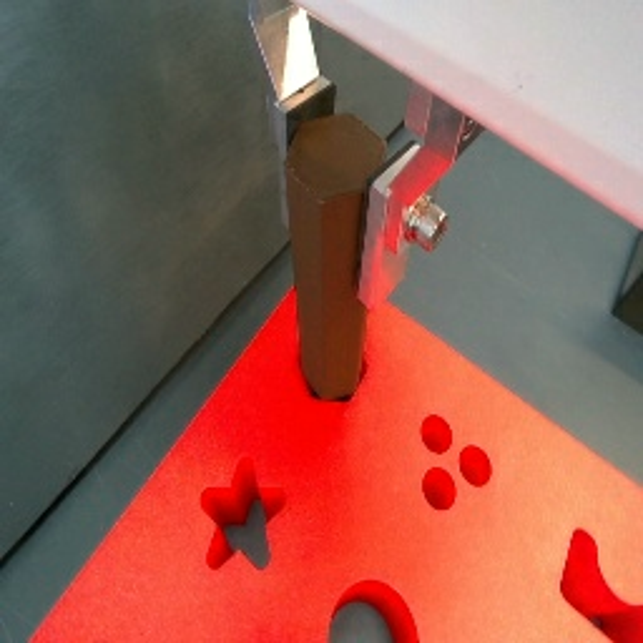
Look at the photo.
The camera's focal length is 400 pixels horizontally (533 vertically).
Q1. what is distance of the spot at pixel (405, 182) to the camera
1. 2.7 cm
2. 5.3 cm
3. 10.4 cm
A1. 3.

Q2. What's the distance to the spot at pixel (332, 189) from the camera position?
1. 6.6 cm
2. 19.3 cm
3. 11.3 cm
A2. 3.

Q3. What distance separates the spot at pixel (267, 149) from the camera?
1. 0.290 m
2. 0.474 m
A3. 1.

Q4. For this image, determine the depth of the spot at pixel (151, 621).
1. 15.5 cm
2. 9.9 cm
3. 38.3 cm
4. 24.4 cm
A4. 1.

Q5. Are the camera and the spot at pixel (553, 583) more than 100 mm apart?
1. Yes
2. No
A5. 1.

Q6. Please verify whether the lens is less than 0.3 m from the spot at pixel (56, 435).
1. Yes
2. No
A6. 1.

